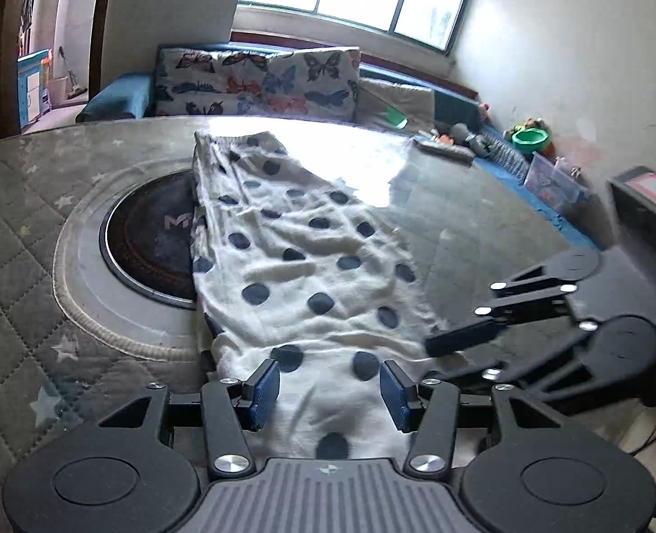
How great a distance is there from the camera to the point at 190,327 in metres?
0.224

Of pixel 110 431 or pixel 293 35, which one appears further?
pixel 293 35

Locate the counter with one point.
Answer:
[21, 248]

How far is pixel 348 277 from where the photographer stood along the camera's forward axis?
0.895 ft

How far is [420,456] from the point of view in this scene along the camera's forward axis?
62 mm

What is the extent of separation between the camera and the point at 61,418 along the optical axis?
140mm

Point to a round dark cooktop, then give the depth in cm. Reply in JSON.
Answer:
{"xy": [147, 244], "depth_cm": 27.5}

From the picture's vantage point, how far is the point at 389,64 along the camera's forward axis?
2.299 metres

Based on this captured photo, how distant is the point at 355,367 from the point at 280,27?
278.2 centimetres

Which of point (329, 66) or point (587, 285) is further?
point (329, 66)

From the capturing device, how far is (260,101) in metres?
1.719

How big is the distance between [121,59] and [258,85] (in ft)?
3.068

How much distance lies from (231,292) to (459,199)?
425 millimetres

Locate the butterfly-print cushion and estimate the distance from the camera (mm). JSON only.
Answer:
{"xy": [255, 83], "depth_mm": 1675}

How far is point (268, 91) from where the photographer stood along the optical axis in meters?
1.727

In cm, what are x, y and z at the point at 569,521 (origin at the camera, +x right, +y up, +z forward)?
(4.1, -4.2, 3.3)

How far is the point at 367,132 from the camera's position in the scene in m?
0.693

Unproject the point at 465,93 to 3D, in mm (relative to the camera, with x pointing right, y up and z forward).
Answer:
(1229, 1583, 2590)

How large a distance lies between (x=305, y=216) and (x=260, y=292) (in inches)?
4.58

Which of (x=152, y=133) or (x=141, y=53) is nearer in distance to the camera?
(x=152, y=133)
